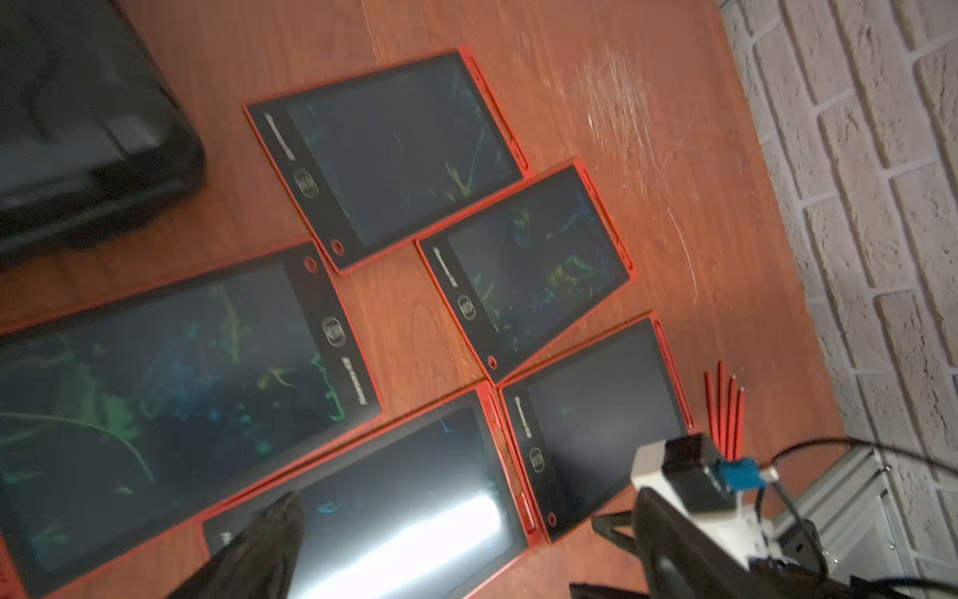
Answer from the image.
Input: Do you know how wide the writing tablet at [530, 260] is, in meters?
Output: 0.138 m
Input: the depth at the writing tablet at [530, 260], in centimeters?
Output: 33.6 cm
